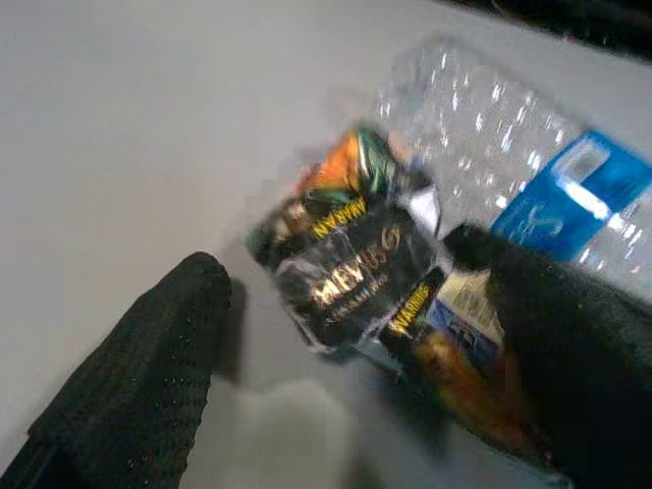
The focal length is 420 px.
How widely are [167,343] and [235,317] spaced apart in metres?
0.036

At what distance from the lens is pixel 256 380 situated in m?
0.097

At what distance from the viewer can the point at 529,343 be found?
0.083 meters

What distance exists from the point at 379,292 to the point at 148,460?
0.053 meters

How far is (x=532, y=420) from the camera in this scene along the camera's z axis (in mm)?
81

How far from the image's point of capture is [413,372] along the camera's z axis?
9.3 cm

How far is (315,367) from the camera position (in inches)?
3.97

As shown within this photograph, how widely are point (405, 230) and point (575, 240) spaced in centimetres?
4.9

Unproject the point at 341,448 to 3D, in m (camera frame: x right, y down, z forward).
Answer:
(0.003, 0.046, 0.093)

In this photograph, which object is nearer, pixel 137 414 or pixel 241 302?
pixel 137 414

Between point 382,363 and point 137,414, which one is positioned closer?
point 137,414

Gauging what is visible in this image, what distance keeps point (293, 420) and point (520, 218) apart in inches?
3.13

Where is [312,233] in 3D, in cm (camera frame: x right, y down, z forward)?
(-0.3, -0.2, 9.6)

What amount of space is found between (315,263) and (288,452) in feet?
0.136

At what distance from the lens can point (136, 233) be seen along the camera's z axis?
0.112m

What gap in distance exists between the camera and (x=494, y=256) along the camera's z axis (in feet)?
0.318

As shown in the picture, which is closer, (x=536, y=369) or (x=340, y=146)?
(x=536, y=369)

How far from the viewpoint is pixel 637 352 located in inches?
2.36

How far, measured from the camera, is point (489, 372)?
0.292ft

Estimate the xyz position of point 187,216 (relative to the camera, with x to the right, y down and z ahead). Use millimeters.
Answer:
(-39, -7, 117)

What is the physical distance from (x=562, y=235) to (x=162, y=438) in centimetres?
10.5
